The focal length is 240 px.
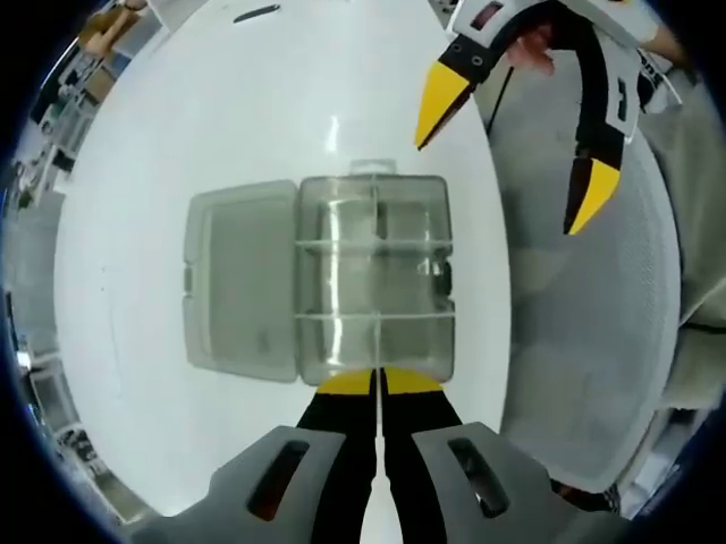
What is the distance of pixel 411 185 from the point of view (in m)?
0.184

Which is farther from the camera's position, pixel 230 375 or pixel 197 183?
pixel 197 183

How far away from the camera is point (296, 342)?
6.57 inches

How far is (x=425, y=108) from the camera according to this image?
0.102m

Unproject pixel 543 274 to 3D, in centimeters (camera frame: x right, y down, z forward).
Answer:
(18.4, 1.1, 21.4)

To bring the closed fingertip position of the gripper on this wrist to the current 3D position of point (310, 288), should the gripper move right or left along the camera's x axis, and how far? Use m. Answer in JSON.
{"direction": "left", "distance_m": 0.052}

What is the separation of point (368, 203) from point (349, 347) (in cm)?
13.4

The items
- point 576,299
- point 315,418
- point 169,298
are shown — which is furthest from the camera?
point 169,298

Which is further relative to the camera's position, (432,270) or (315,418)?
(432,270)

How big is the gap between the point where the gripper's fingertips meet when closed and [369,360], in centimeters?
9.2

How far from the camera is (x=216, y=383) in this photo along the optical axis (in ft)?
0.662

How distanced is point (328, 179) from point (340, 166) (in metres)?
0.058

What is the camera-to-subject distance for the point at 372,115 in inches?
9.25

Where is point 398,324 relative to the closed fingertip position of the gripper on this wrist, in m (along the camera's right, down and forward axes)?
(0.025, 0.004, 0.088)

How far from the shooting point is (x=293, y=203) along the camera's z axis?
0.608 feet

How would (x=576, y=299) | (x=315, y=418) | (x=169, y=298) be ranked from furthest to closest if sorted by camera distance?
(x=169, y=298) → (x=576, y=299) → (x=315, y=418)

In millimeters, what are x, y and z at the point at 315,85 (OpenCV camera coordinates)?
(-74, -228, 239)

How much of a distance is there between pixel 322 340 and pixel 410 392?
0.144 metres

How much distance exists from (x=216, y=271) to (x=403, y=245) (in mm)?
179

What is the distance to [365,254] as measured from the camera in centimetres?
21.9

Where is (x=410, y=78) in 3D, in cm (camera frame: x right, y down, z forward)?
(4.7, -24.2, 24.3)

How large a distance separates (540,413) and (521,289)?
0.147 metres

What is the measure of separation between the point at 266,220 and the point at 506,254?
0.775ft

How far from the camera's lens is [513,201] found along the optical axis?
0.238 m

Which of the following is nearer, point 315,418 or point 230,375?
point 315,418

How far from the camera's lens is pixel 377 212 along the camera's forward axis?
0.727 feet

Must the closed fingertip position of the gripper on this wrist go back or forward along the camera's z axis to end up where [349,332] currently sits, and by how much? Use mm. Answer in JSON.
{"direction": "forward", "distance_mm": 87}
